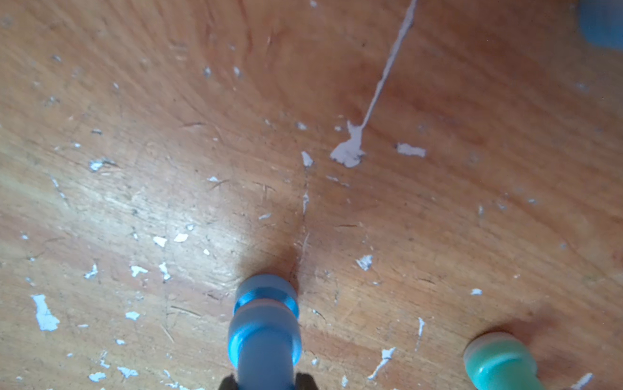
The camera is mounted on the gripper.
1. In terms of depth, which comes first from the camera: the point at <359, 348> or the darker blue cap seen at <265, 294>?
The darker blue cap seen at <265, 294>.
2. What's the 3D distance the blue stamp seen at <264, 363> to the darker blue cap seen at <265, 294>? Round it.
3 centimeters.
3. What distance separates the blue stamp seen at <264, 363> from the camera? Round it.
9 centimeters.
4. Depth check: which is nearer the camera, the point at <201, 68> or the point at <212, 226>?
The point at <201, 68>.
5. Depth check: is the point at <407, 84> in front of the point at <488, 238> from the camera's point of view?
Yes.
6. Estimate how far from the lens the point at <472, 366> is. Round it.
15 centimeters.
